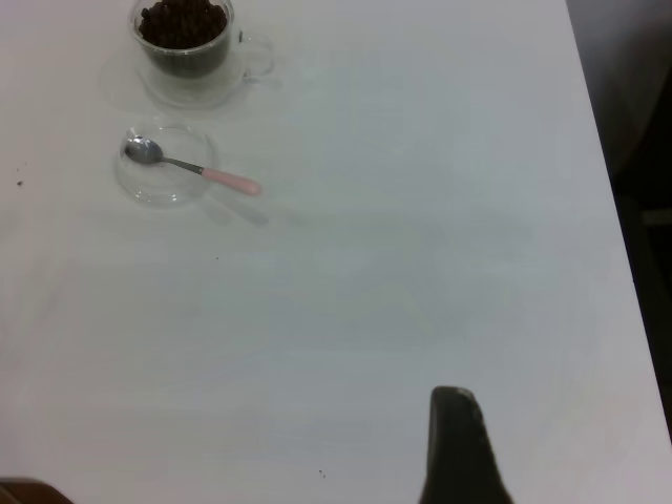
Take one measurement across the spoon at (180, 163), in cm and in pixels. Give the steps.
Real size ≈ 12.5 cm
Opposite edges: (126, 145), (260, 190)
Size in the image = √((260 - 126)² + (190 - 145)²) = 141 px
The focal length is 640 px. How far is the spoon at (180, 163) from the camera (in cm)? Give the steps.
Depth = focal length · real size / size in the image = 640 · 12.5 / 141 = 56.7 cm
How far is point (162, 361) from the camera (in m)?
0.474
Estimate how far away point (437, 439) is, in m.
0.103
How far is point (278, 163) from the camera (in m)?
0.563
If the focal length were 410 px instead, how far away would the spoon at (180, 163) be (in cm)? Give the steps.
Depth = focal length · real size / size in the image = 410 · 12.5 / 141 = 36.3 cm
